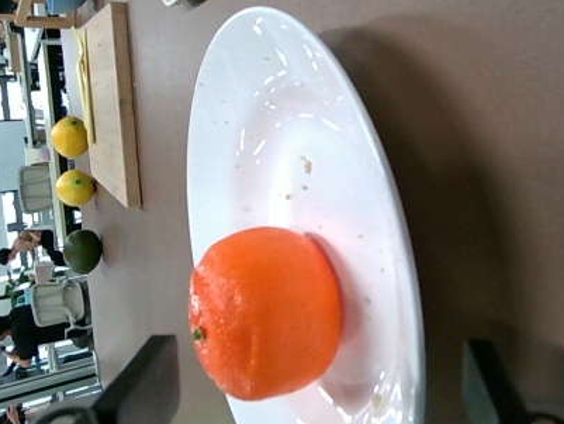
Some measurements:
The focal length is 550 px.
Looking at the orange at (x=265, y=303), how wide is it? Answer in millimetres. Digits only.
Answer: 65
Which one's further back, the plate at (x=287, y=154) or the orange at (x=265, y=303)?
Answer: plate
